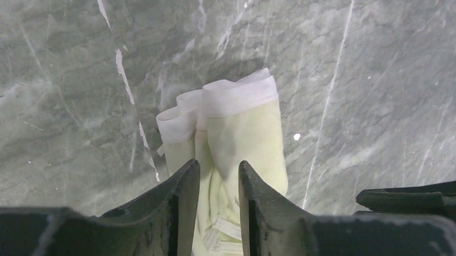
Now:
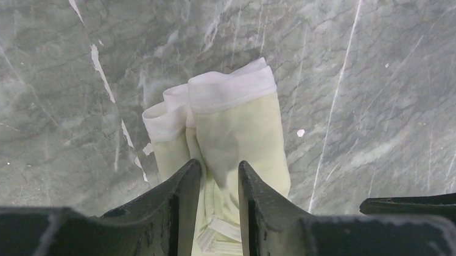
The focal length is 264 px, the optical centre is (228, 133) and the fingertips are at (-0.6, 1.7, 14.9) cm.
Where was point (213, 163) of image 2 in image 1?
[222, 165]
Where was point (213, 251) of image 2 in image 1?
[218, 251]
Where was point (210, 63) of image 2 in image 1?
[221, 70]
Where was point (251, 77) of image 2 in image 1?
[257, 85]
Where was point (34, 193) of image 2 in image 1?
[51, 192]
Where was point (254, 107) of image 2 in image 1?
[258, 113]
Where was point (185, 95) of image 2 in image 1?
[197, 100]
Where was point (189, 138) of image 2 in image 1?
[197, 140]
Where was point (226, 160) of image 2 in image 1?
[233, 162]
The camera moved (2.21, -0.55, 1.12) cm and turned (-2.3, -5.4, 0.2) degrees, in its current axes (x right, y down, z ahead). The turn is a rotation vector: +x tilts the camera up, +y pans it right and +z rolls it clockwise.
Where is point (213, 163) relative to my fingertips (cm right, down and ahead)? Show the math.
Same point in image 1: (222, 165)
Lens distortion: small
Without the rotation = (222, 165) rotated by (2.3, 5.4, -0.2) degrees = (247, 154)
Disparity in x = 247 - 213 = 34 px
Pixels from centre = 247 - 228 = 19 px
Depth = (focal length * move right - pixels from centre * move ahead) / disparity = (264 * 2.21 - 19 * 1.12) / 34 = (583.44 - 21.28) / 34 = 562.16 / 34 = 16.5 cm
Right of the camera = (x - centre x) * depth / focal length = (213 - 228) * 16.5 / 264 = -0.9 cm
Down from the camera = (y - centre y) * depth / focal length = (163 - 133) * 16.5 / 264 = 1.9 cm
Offset = (right, down, depth) - fingertips = (-0.9, 1.9, 16.5) - (-0.6, 1.7, 14.9) = (-0.3, 0.2, 1.6) cm
Would closing now pinch that exact spot? maybe
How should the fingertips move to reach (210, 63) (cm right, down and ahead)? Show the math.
Same point in image 1: (221, 70)
Lens distortion: small
Without the rotation = (221, 70) rotated by (2.3, 5.4, -0.2) degrees = (246, 59)
Disparity in x = 246 - 210 = 36 px
Pixels from centre = 246 - 228 = 18 px
Depth = (focal length * move right - pixels from centre * move ahead) / disparity = (264 * 2.21 - 18 * 1.12) / 36 = (583.44 - 20.16) / 36 = 563.28 / 36 = 15.6 cm
Right of the camera = (x - centre x) * depth / focal length = (210 - 228) * 15.6 / 264 = -1.1 cm
Down from the camera = (y - centre y) * depth / focal length = (63 - 133) * 15.6 / 264 = -4.1 cm
Offset = (right, down, depth) - fingertips = (-1.1, -4.1, 15.6) - (-0.6, 1.7, 14.9) = (-0.5, -5.8, 0.7) cm
Would closing now pinch that exact spot? no
